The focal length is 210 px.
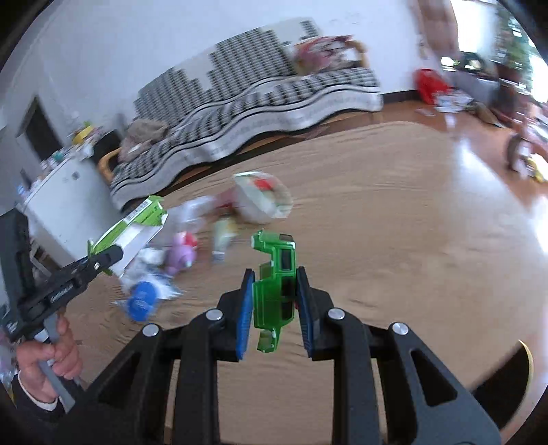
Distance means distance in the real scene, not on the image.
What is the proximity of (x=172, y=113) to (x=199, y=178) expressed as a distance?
666 mm

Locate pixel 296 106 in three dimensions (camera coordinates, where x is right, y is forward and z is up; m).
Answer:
(0.095, 0.834, 0.535)

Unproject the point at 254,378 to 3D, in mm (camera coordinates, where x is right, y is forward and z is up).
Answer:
(-22, 178, -164)

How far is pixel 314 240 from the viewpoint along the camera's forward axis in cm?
27.6

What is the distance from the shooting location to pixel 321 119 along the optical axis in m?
0.888

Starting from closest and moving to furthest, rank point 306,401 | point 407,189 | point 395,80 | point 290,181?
point 306,401
point 407,189
point 290,181
point 395,80

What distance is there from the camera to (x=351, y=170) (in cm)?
34.7

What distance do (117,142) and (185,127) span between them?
90.5 centimetres

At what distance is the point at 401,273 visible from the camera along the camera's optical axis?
202mm

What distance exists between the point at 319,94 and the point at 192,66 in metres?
0.968

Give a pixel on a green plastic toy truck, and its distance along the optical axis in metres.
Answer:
[275,274], 0.109 metres

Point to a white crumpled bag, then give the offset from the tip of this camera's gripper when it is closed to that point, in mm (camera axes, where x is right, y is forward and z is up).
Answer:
(262, 198), offset (-19, 164, 74)

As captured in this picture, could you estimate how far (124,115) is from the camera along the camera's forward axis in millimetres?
1172

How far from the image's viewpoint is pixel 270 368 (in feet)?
0.595

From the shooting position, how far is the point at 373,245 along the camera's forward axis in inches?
9.41

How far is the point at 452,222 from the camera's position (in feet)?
0.686

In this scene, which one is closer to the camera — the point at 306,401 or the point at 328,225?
the point at 306,401

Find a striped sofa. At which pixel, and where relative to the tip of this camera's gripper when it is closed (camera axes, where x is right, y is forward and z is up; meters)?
(247,103), offset (-0.136, 0.745, 0.620)

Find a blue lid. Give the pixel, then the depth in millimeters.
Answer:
(142, 301), 250 millimeters

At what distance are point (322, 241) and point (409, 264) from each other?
0.383 feet

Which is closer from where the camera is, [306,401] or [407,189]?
[306,401]
